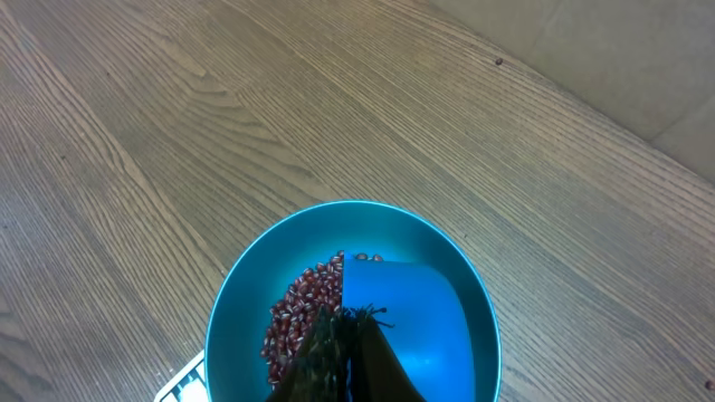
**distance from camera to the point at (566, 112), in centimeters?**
about 36.6 centimeters

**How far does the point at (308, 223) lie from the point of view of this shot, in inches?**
about 9.6 inches

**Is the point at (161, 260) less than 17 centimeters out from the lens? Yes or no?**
no

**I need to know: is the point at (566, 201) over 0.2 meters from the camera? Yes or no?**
yes

